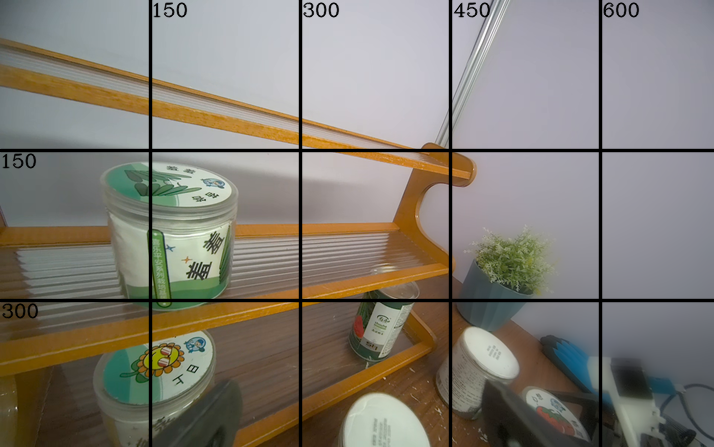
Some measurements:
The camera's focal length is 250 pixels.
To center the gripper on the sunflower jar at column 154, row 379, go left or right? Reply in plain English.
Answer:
Left, I think.
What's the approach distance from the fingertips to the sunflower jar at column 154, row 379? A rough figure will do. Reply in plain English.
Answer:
7 cm along the approach axis.
